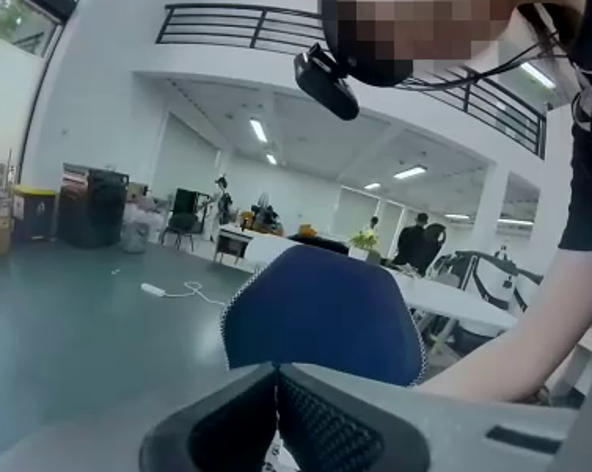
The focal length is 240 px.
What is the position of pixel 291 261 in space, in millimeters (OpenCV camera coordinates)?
(-10, 54, 509)

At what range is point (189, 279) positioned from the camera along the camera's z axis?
2093mm

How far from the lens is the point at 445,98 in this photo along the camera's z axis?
8.881 ft

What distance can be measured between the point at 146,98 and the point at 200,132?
1.94m

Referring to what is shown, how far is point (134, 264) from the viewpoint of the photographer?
6.486 feet

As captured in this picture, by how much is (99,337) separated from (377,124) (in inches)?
156.64

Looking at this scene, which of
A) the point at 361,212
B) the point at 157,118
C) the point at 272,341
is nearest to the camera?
the point at 272,341

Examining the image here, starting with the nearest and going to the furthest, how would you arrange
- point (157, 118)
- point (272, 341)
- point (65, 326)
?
1. point (272, 341)
2. point (65, 326)
3. point (157, 118)

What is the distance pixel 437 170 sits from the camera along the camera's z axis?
4.24m

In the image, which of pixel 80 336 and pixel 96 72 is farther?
pixel 96 72

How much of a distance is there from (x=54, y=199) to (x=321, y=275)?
2.73 meters

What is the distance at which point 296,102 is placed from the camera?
11.066ft

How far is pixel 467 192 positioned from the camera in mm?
4703

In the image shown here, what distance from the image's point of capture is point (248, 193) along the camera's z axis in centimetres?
694.8

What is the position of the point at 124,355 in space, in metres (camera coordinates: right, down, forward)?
(-0.821, 0.577, 0.891)

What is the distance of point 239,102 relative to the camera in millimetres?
3808

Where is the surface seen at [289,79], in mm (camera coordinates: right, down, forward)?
(-42, -1865, 2552)

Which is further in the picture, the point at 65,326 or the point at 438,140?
the point at 438,140

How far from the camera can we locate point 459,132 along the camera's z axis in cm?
260.7

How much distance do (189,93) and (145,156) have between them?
1.43 meters

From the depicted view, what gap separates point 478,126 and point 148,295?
409.1 cm

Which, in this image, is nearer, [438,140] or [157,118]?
[438,140]

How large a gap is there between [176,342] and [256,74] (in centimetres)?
292.2
